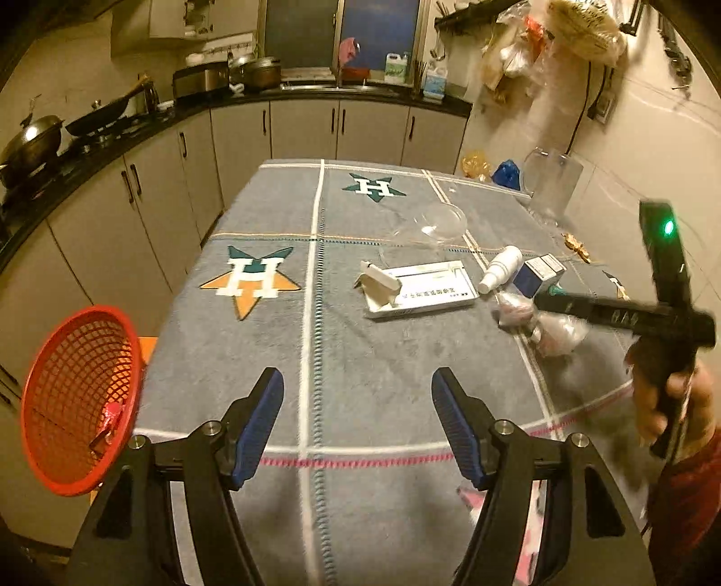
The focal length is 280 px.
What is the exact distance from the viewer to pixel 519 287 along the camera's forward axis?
30.0 centimetres

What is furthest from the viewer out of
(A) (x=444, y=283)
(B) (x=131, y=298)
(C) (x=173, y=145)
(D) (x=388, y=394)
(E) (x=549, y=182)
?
(C) (x=173, y=145)

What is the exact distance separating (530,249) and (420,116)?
4.042 ft

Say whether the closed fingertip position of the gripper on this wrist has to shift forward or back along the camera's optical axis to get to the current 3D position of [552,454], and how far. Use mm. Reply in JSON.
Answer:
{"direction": "back", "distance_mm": 73}

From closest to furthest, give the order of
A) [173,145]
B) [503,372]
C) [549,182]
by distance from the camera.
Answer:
[503,372] → [549,182] → [173,145]

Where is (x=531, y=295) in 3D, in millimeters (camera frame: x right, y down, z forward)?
(208, -5, 286)

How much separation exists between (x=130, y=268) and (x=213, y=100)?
40.97 inches

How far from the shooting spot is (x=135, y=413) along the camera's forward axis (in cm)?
14.7

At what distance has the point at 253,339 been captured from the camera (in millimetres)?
216

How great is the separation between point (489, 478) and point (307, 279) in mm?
240

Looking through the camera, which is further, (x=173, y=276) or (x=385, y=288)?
(x=173, y=276)

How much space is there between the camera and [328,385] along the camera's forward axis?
198 mm

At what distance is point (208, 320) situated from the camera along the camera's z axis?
221 millimetres

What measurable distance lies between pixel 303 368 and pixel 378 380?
5.8cm

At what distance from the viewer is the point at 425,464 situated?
16.3 centimetres

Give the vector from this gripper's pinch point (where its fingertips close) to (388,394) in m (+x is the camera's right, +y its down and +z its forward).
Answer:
(0.023, 0.036, 0.068)

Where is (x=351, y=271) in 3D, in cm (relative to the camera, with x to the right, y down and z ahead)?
(-0.7, -3.0, 28.7)

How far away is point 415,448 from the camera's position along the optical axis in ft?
0.56

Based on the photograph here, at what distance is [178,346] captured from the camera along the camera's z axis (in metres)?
0.20

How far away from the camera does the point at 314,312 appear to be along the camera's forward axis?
24.3cm

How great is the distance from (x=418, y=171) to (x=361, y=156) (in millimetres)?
1023

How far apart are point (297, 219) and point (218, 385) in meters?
0.24

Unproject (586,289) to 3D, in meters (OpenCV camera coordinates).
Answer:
(0.357, -0.017, 0.325)

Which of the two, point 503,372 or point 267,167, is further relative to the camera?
point 267,167

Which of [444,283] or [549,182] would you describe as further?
[549,182]

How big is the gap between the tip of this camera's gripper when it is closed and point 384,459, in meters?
0.08

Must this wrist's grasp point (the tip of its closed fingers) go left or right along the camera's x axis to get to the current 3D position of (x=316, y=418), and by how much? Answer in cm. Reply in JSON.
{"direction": "left", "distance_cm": 2.9}
